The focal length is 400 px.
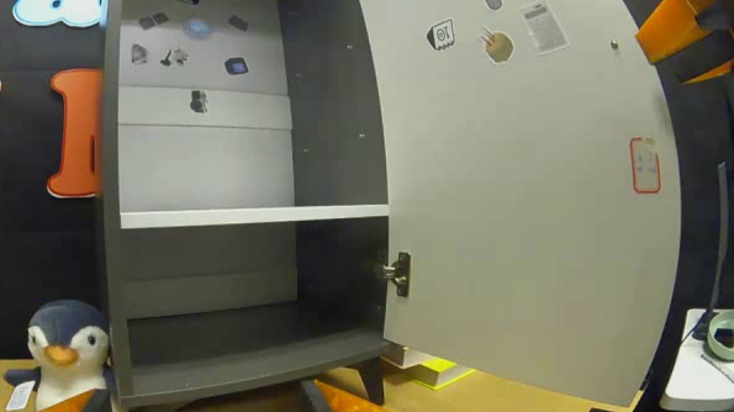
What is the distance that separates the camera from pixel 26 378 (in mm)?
302

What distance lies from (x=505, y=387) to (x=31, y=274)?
932mm

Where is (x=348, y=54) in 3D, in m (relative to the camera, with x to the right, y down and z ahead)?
(-0.012, -0.278, 0.613)

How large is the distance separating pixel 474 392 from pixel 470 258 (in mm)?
329

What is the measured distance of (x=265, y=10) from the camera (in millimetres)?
762

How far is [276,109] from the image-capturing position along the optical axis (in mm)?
732

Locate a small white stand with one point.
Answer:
(697,385)

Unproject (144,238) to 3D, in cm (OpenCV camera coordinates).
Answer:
(-34.9, 6.0, 55.1)

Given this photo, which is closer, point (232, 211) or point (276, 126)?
point (232, 211)

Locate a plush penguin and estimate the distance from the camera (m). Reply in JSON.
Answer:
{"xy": [64, 358], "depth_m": 0.301}

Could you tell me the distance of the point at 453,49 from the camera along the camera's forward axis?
439 mm

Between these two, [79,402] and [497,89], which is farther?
[497,89]

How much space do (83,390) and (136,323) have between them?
0.688 feet

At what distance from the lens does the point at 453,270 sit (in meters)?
0.453

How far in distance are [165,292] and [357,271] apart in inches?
12.57

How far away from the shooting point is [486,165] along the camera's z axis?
0.421 m

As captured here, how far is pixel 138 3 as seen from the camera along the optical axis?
0.584 m

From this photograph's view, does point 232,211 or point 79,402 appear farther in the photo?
point 232,211

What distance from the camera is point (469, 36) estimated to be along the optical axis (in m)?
0.420

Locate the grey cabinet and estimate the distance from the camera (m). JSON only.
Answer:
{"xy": [225, 135], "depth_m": 0.665}
